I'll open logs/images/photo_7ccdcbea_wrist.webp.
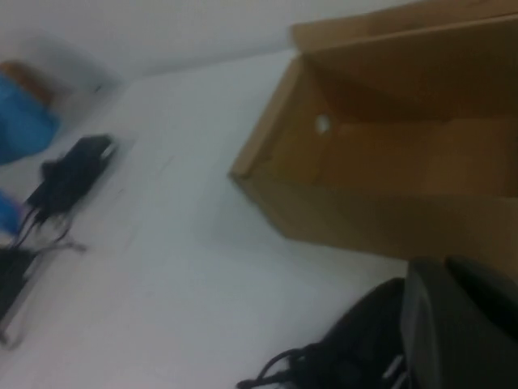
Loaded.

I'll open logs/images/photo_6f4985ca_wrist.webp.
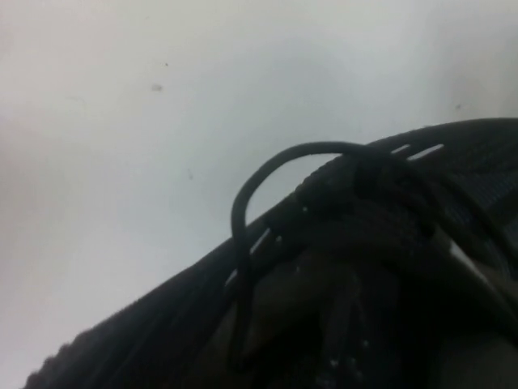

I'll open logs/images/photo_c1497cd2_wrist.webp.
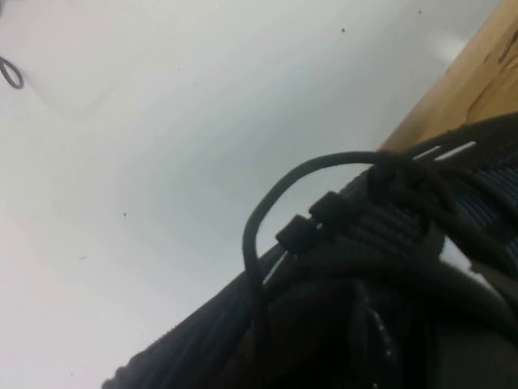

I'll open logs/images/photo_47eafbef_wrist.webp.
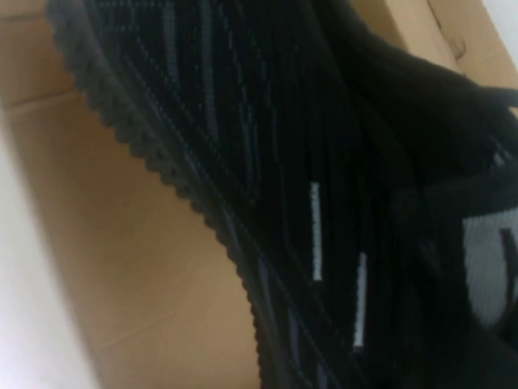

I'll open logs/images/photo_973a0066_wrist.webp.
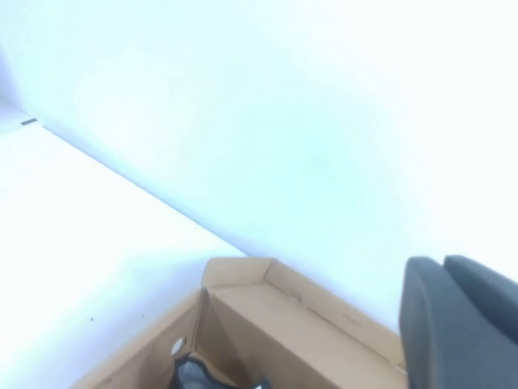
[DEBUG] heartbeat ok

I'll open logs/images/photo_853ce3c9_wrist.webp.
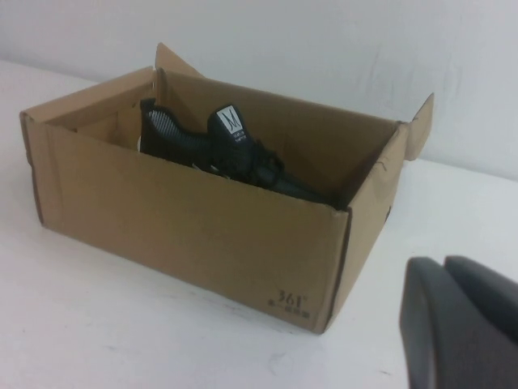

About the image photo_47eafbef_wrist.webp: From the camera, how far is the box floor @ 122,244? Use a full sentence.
The box floor @ 122,244 is at a depth of 0.315 m.

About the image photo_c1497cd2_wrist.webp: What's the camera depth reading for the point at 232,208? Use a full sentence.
The point at 232,208 sits 0.429 m from the camera.

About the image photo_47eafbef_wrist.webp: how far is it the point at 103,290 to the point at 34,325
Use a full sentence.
The distance separating the point at 103,290 and the point at 34,325 is roughly 0.042 m.

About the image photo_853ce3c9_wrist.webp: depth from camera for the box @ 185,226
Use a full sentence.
The photo places the box @ 185,226 at a depth of 0.410 m.

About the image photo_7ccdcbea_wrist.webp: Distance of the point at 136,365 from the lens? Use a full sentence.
In camera coordinates, the point at 136,365 has a depth of 0.610 m.

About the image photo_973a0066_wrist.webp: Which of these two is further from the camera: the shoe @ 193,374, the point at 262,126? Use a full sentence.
As for the shoe @ 193,374 and the point at 262,126, the farther away is the point at 262,126.

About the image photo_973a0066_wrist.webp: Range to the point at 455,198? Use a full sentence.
The photo places the point at 455,198 at a depth of 0.598 m.

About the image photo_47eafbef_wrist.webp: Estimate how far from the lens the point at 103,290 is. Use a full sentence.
The point at 103,290 lies at roughly 0.305 m from the camera.

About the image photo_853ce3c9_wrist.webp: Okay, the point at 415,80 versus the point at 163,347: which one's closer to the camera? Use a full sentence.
The point at 415,80 and the point at 163,347 differ in depth, and the closer of them is the point at 163,347.

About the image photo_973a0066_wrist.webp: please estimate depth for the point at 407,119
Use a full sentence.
The point at 407,119 lies at roughly 0.587 m from the camera.

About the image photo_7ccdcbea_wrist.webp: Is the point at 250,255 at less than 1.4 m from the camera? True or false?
True.

